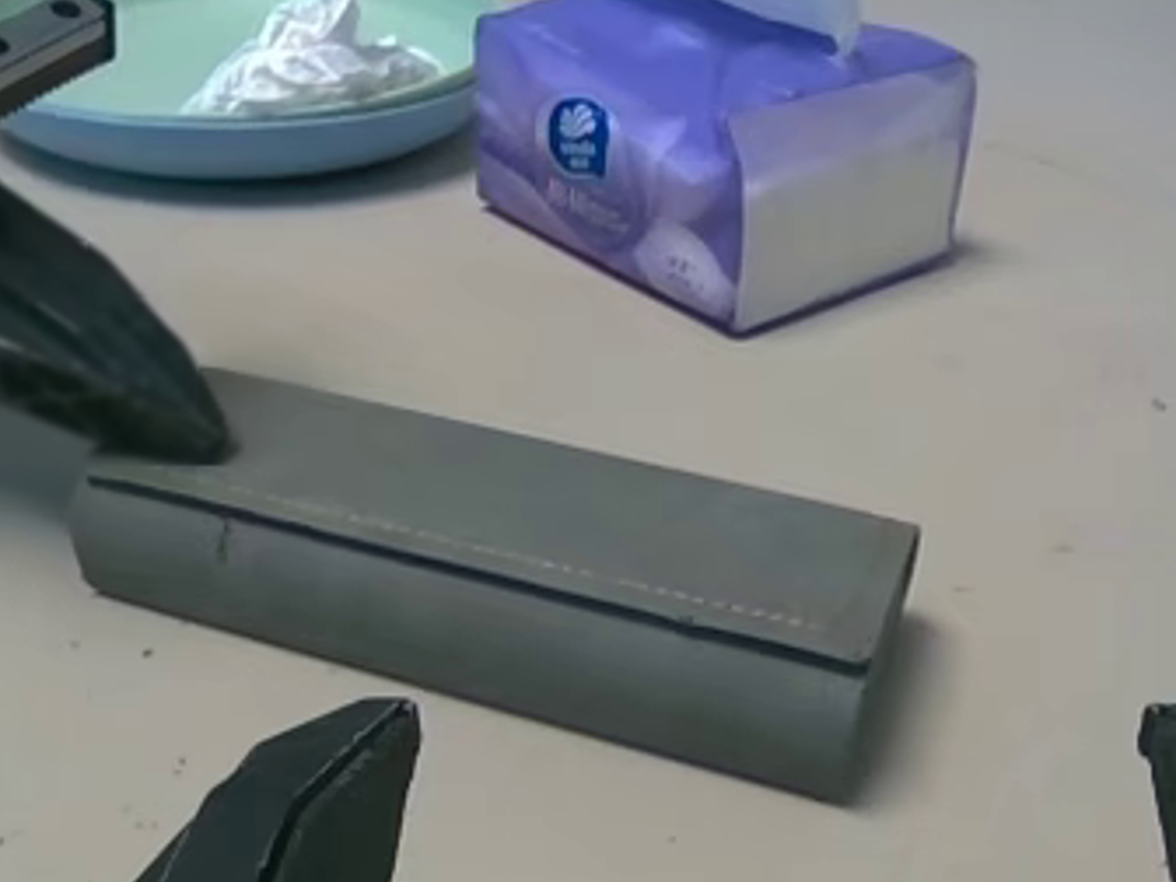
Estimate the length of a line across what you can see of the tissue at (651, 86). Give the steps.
True size ≈ 14.5 cm
Opposite edges: (477, 60), (968, 135)
Size in pixels = √((968 - 477)² + (135 - 60)²) = 497 px
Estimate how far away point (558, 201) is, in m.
0.40
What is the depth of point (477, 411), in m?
0.33
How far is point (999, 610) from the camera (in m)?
0.28
